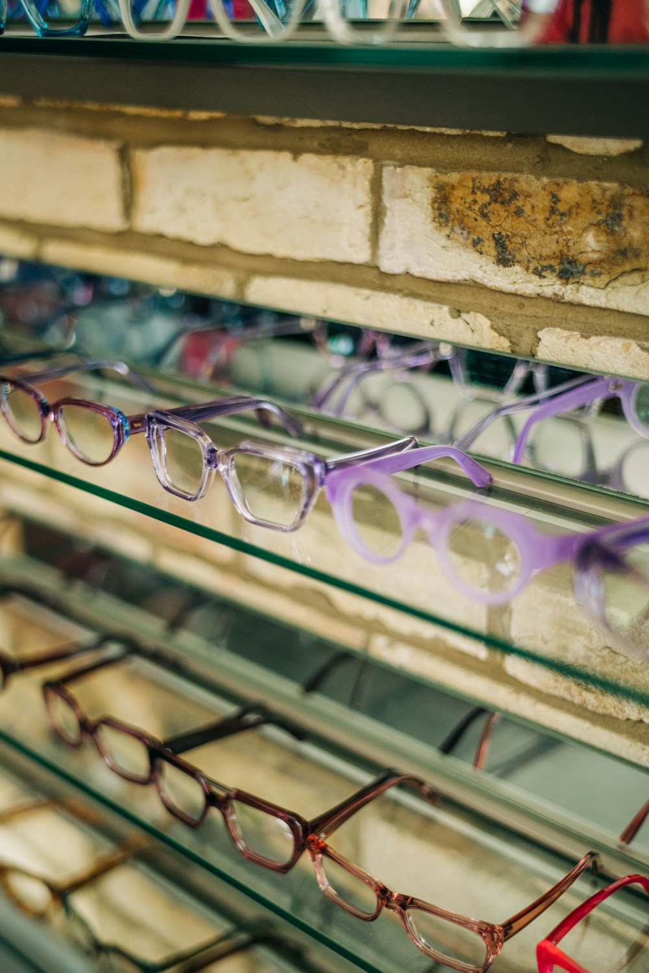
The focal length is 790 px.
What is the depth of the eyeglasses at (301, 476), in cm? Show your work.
Edges: (147, 443), (490, 482)
Real size: about 26.3 cm
Size in the image = sqrt((490 - 147)^2 + (482 - 443)^2) = 345 px
Depth = focal length * real size / size in the image = 790 * 26.3 / 345 = 60.2 cm
